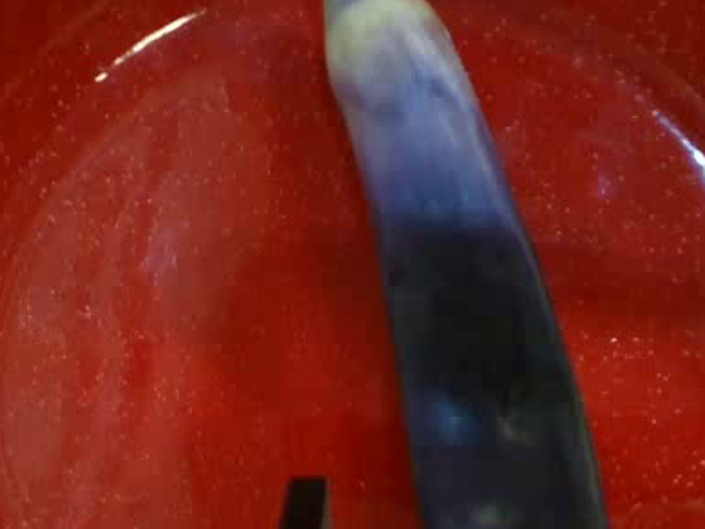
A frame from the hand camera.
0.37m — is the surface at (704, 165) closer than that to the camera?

Yes

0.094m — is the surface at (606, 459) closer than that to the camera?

No

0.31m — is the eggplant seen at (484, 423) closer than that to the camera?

Yes

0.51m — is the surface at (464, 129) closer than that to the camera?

Yes

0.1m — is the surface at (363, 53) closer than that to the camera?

No

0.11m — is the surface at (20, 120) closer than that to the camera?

No

